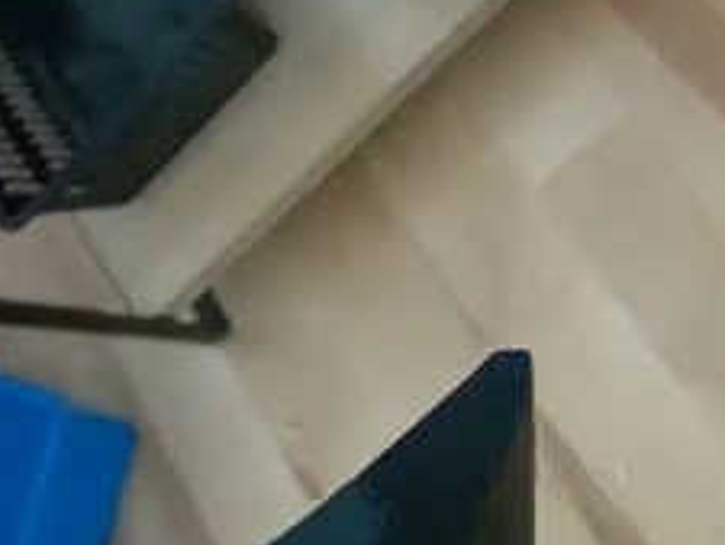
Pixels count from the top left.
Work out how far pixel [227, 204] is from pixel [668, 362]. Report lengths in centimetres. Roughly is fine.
17
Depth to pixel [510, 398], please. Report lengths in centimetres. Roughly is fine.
9
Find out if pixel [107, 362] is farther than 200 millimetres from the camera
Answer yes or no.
Yes
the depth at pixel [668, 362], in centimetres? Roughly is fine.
35
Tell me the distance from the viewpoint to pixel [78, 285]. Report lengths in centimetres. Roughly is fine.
47
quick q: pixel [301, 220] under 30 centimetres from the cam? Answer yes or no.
No
